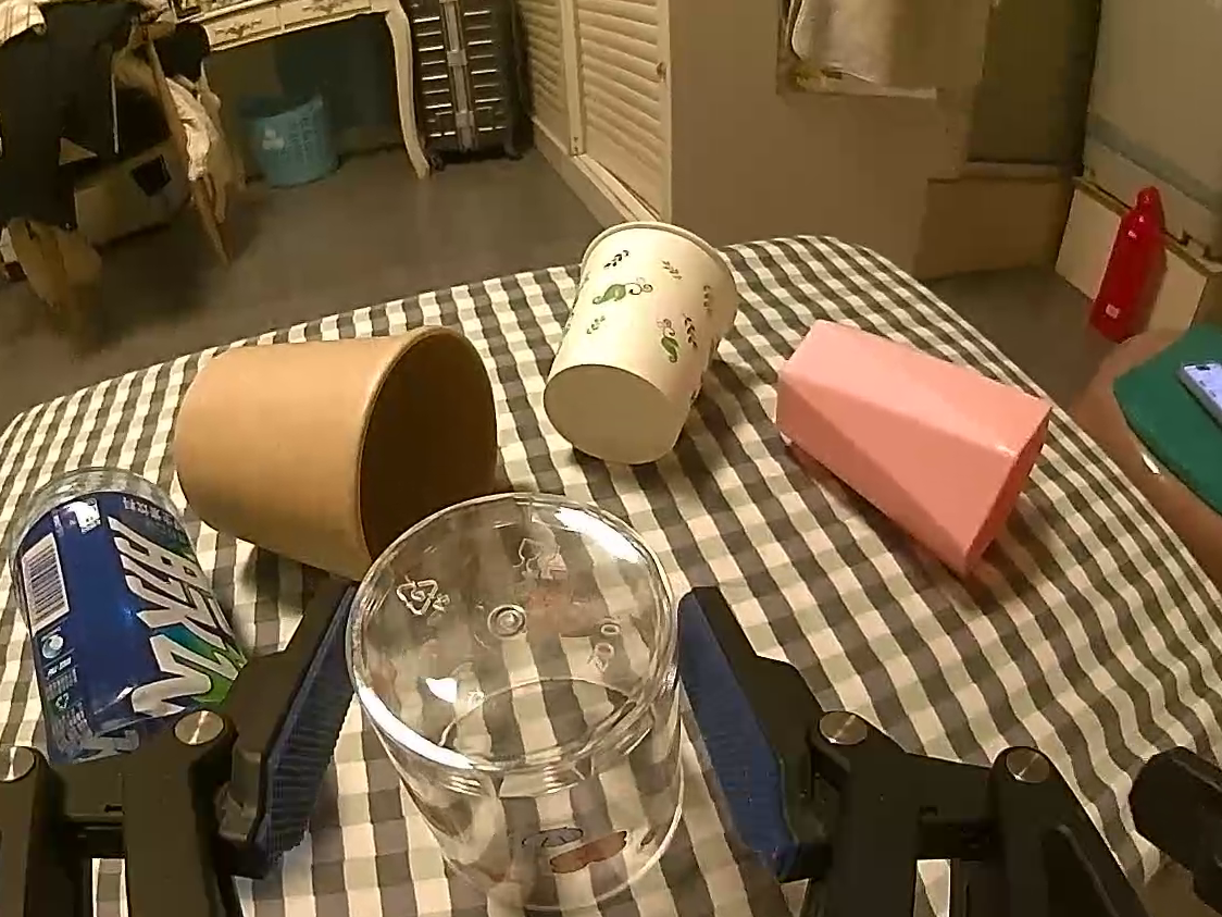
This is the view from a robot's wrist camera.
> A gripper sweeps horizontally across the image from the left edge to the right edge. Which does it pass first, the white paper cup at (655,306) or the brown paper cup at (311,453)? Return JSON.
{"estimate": "the brown paper cup"}
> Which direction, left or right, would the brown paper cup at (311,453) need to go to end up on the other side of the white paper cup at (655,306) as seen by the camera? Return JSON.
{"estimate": "right"}
